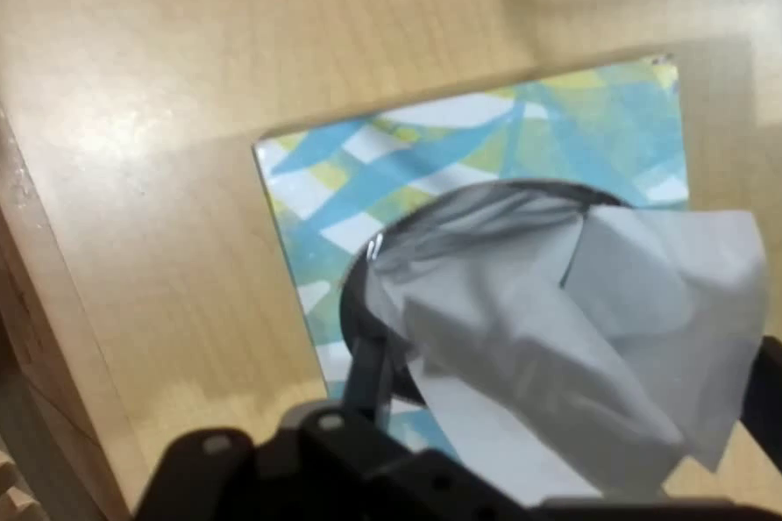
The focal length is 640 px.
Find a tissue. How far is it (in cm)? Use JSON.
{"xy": [530, 324], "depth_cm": 15.1}
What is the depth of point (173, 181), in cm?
29.6
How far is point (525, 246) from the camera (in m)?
0.17
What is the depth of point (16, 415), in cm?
58.7
